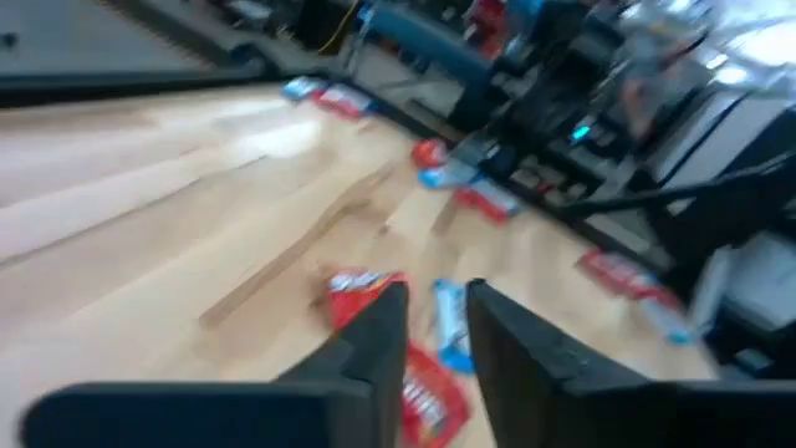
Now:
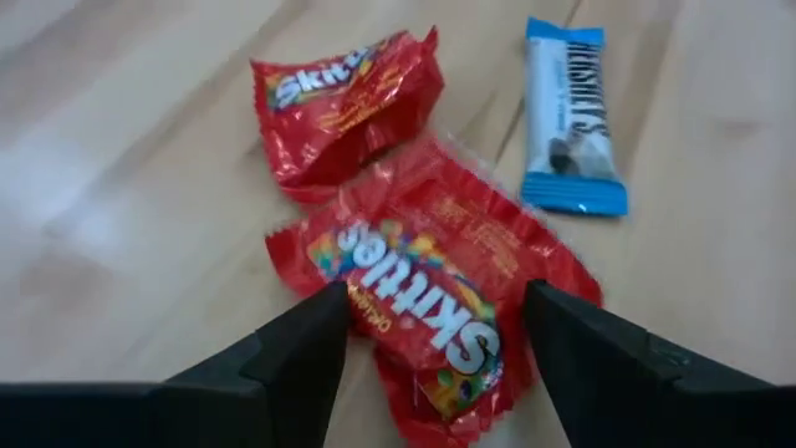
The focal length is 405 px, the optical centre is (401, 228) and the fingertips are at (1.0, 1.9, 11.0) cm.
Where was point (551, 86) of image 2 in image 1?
[448, 312]
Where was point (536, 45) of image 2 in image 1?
[439, 291]
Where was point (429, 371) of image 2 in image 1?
[419, 419]
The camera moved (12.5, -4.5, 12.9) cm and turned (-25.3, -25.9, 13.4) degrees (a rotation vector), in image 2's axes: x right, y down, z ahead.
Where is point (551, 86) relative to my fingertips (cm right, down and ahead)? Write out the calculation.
Match in image 1: (448, 312)
Lens distortion: small
With the camera's turn undone = (448, 312) rotated by (25.3, 25.9, -13.4) degrees = (663, 85)
Disparity in x = 663 - 551 = 112 px
Pixels from centre = 663 - 401 = 262 px
Depth = (focal length * move right - pixels from centre * move ahead) / disparity = (405 * 12.5 - 262 * 12.9) / 112 = (5062.5 - 3379.8) / 112 = 1682.7 / 112 = 15.0 cm
Right of the camera = (x - centre x) * depth / focal length = (551 - 401) * 15.0 / 405 = 5.6 cm
Down from the camera = (y - centre y) * depth / focal length = (86 - 228) * 15.0 / 405 = -5.3 cm
Offset = (right, down, depth) - fingertips = (5.6, -5.3, 15.0) - (1.0, 1.9, 11.0) = (4.6, -7.2, 4.0) cm
If I closed now, would that point be between the fingertips? no
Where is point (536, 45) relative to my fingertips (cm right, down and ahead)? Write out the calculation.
Match in image 1: (439, 291)
Lens distortion: small
With the camera's turn undone = (439, 291) rotated by (25.3, 25.9, -13.4) degrees = (648, 63)
Disparity in x = 648 - 536 = 112 px
Pixels from centre = 648 - 401 = 247 px
Depth = (focal length * move right - pixels from centre * move ahead) / disparity = (405 * 12.5 - 247 * 12.9) / 112 = (5062.5 - 3186.3) / 112 = 1876.2 / 112 = 16.8 cm
Right of the camera = (x - centre x) * depth / focal length = (536 - 401) * 16.8 / 405 = 5.6 cm
Down from the camera = (y - centre y) * depth / focal length = (45 - 228) * 16.8 / 405 = -7.6 cm
Offset = (right, down, depth) - fingertips = (5.6, -7.6, 16.8) - (1.0, 1.9, 11.0) = (4.6, -9.5, 5.8) cm
If I closed now, would that point be between the fingertips? no
